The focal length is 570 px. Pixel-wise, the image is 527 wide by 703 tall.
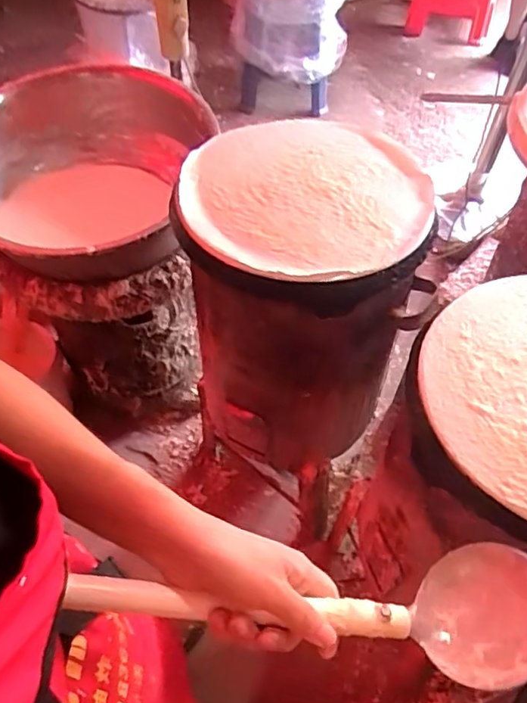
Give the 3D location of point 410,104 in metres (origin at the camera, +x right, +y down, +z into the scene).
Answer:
(0.634, -1.042, 2.574)

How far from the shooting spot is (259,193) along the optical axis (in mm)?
874

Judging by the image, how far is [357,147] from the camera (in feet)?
3.103

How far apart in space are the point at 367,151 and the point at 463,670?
30.73 inches

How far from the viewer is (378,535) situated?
0.862 meters

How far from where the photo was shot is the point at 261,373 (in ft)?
3.080

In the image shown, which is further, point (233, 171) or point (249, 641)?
point (233, 171)

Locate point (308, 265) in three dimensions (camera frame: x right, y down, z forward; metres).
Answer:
(0.060, -0.112, 0.783)

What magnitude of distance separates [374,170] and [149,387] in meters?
0.800

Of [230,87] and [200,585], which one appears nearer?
[200,585]

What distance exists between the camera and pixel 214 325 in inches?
36.61

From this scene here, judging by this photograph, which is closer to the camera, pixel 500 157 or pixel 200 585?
pixel 200 585

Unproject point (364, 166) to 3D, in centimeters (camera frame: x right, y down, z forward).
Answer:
(15.8, -28.4, 92.8)

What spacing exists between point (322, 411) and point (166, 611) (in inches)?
25.99

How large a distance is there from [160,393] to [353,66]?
1.766 m

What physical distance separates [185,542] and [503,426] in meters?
0.431

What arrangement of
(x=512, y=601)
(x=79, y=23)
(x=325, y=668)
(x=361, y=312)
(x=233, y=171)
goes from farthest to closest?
(x=79, y=23) → (x=325, y=668) → (x=233, y=171) → (x=361, y=312) → (x=512, y=601)

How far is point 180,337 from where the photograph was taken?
142.7 cm

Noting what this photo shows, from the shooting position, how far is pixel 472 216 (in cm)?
202.5

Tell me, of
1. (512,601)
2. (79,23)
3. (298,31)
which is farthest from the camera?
(79,23)

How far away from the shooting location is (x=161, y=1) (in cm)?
129.6

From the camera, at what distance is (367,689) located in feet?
3.735

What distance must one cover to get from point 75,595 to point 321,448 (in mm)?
772
